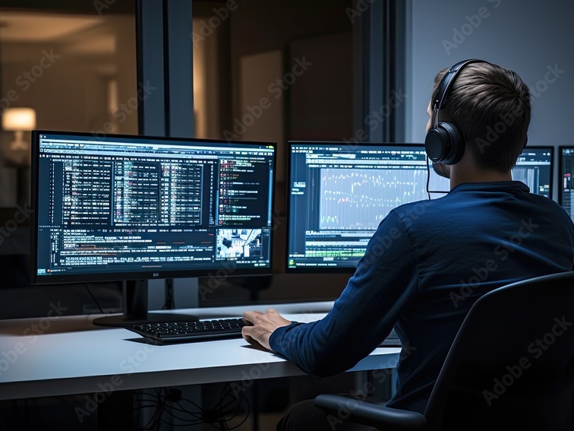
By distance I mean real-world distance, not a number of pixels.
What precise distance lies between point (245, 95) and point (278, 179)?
1.11 feet

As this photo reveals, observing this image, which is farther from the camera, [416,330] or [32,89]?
[32,89]

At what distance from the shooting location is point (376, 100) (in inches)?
98.3

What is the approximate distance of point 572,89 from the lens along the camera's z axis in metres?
2.53

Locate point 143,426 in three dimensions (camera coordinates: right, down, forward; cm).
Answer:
(-48, 71, 219)

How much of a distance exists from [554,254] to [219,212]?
0.99m

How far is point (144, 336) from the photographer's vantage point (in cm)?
157

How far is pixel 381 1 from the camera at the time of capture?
8.14 ft

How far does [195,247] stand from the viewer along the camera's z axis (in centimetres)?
185

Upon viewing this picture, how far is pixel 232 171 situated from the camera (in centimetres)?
187

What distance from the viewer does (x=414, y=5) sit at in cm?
242

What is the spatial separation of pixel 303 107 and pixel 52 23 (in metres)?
0.94

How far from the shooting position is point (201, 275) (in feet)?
6.06

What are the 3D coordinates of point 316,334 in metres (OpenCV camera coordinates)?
(0.06, 0.22, 1.22)

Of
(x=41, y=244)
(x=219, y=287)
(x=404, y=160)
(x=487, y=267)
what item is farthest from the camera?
(x=219, y=287)

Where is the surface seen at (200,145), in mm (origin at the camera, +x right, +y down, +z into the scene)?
(-243, -196, 1820)

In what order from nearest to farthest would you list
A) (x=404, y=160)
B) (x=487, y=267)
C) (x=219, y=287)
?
(x=487, y=267)
(x=404, y=160)
(x=219, y=287)

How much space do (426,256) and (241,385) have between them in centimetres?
138

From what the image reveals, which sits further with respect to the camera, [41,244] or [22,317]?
[22,317]

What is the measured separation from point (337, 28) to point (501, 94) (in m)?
1.50

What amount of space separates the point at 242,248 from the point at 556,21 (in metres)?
1.60

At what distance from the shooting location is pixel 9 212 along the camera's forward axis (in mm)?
2038

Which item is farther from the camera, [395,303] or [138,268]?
[138,268]
